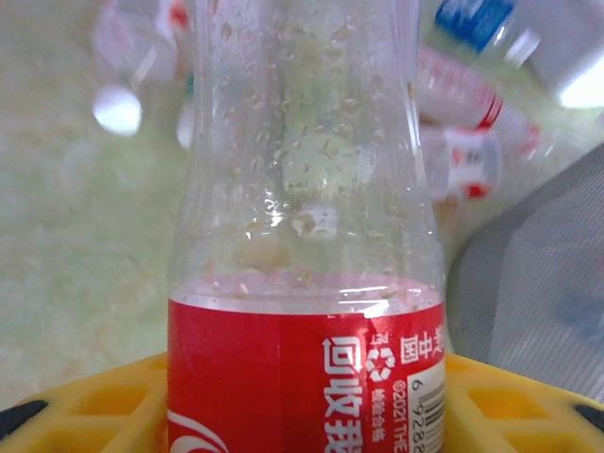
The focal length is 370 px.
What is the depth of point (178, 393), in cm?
6.1
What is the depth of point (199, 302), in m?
0.062
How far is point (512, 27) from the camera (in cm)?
41.3
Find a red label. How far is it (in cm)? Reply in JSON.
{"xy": [260, 382], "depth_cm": 5.5}
